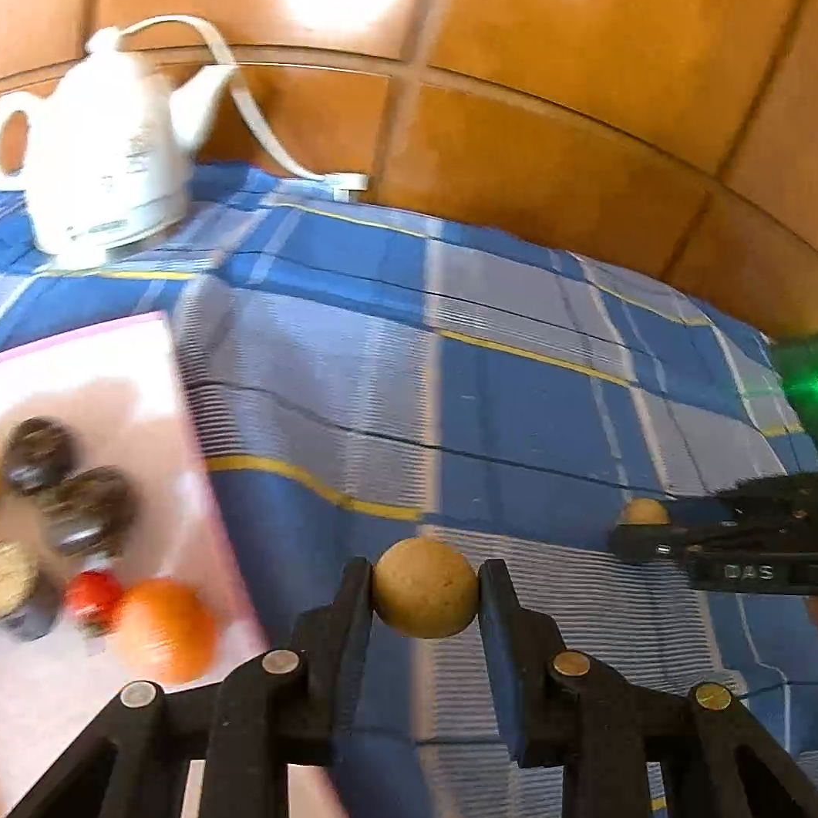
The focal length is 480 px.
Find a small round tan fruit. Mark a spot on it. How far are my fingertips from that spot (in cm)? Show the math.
Where the fingertips would meet: pixel (421, 571), depth: about 13.1 cm
Small round tan fruit: pixel (424, 590), depth: about 10.8 cm
Ahead = object depth - fingertip depth = 10.8 - 13.1 = -2.3 cm
Right of the fingertips: about 0.1 cm
Down from the fingertips: about -0.1 cm
Total distance = sqrt(ahead^2 + right^2 + down^2) = sqrt((-2.3)^2 + 0.1^2 + (-0.1)^2) = 2.3 cm
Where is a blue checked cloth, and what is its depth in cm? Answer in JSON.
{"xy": [389, 374], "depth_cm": 29.5}
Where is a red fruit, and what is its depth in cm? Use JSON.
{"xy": [94, 593], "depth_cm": 14.1}
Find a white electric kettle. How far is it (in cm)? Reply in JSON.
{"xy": [102, 179], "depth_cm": 25.1}
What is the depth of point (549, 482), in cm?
27.5
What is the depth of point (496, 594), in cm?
10.4
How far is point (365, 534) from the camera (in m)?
0.219
